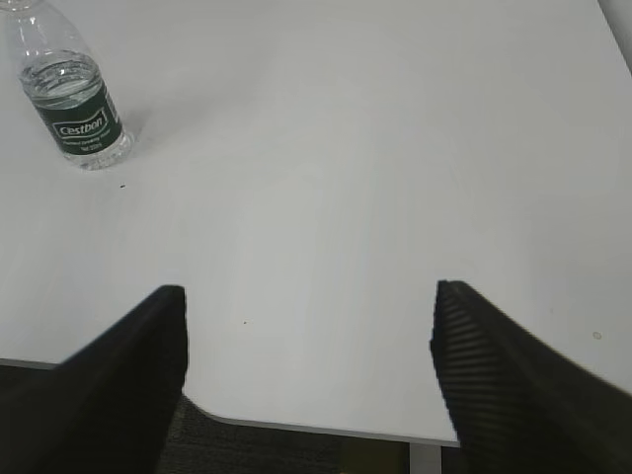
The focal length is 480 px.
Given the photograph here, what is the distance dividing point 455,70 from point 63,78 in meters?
0.402

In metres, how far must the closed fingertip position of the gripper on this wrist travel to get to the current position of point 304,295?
0.266

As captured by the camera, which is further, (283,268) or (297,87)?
(297,87)

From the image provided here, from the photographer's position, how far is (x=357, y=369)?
35.1cm

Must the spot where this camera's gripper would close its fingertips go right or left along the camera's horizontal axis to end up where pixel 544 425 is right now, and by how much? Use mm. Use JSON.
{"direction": "right", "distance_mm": 33}

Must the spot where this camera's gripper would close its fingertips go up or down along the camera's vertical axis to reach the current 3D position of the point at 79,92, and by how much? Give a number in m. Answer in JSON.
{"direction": "up", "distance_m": 0.127}

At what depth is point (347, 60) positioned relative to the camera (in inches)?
22.21

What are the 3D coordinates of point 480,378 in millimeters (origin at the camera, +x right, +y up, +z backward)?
(31, -31, -94)

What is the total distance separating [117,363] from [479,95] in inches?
20.55

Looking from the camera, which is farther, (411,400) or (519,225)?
(519,225)

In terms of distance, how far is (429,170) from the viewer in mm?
466

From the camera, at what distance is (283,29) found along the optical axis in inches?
23.55

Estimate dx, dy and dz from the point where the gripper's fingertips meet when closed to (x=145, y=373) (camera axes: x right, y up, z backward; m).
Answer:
(-0.032, -0.004, 0.028)

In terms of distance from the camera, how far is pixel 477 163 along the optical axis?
473 millimetres

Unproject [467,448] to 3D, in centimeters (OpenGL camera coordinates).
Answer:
(3.1, -4.8, -10.2)

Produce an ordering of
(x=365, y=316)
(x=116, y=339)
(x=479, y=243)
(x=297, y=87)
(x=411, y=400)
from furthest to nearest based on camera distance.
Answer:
1. (x=297, y=87)
2. (x=479, y=243)
3. (x=365, y=316)
4. (x=411, y=400)
5. (x=116, y=339)

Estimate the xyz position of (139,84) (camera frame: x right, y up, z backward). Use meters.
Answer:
(-0.194, 0.146, -0.528)

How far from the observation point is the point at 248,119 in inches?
19.71

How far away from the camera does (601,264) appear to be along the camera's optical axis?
408 millimetres

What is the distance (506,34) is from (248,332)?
1.594ft

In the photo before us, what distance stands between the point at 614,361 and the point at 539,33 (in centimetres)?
42.0

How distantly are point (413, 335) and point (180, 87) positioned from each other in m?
0.358

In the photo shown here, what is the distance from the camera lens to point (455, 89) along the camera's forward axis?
0.537 metres

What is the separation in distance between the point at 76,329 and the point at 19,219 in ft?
0.411

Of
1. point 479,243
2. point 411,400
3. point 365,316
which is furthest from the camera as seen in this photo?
point 479,243

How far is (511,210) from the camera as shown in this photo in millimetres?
439
